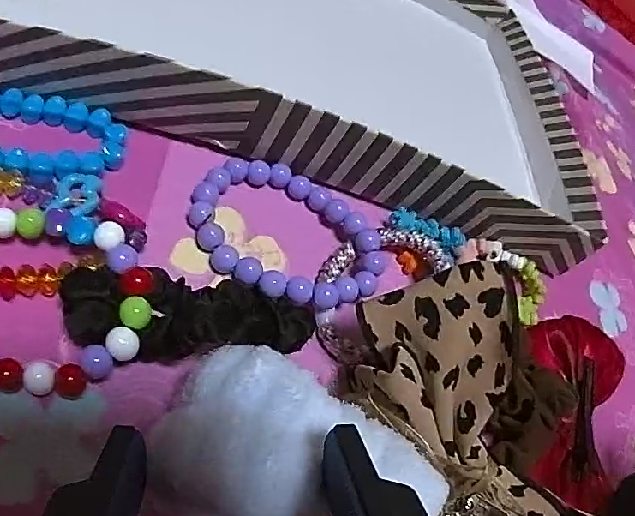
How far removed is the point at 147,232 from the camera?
17.6 cm

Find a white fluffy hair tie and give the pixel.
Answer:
[263, 458]

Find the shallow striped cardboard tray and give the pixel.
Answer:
(83,68)

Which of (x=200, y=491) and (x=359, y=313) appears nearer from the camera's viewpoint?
(x=200, y=491)

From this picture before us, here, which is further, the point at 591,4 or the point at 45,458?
the point at 591,4

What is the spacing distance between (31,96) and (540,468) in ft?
0.798

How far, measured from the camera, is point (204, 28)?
0.802 feet

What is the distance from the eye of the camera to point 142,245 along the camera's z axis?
0.542 ft

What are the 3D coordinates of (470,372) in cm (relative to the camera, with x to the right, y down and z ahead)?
(4.6, 3.3, 15.0)

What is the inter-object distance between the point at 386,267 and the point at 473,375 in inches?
2.88

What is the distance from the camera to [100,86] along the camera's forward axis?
17.5 centimetres

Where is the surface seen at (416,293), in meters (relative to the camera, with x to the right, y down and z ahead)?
(0.029, 0.010, 0.150)

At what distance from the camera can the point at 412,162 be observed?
20.3cm

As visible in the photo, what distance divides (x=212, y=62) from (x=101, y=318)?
0.147 m

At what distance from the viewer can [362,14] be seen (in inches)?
12.58

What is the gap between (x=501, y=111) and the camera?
1.096ft

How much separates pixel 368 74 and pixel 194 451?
0.756 feet

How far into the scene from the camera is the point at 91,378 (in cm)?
14.1

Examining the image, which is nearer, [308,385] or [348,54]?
[308,385]
